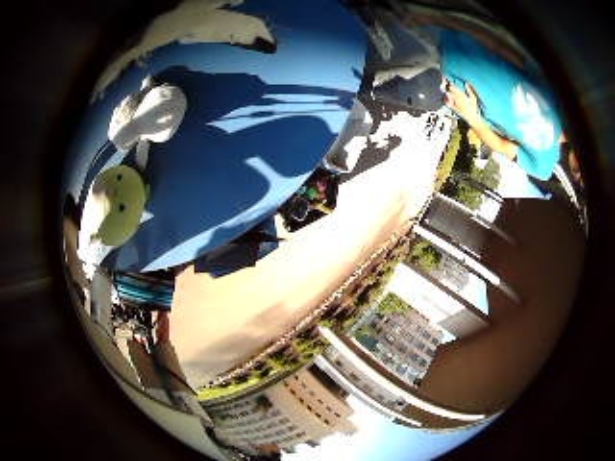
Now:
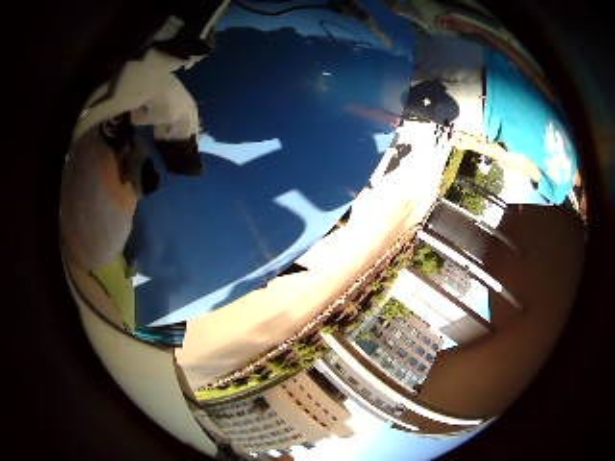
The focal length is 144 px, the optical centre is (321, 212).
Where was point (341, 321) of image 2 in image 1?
[338, 315]
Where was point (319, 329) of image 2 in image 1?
[317, 323]
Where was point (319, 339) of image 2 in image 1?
[318, 333]
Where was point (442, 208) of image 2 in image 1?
[438, 202]
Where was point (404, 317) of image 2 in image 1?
[403, 312]
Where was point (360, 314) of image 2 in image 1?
[358, 308]
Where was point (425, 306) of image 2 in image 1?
[424, 300]
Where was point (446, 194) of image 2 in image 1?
[442, 189]
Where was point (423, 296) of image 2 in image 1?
[421, 291]
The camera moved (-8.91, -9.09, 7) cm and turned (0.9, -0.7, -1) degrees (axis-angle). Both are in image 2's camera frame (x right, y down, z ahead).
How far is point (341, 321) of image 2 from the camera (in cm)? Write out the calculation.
In image 1: (338, 315)
Lens distortion: too large to triangulate
Depth by eye ≈ 484.8 cm
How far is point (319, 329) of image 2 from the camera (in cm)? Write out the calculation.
In image 1: (317, 323)
Lens distortion: too large to triangulate
Depth by eye ≈ 428.2 cm
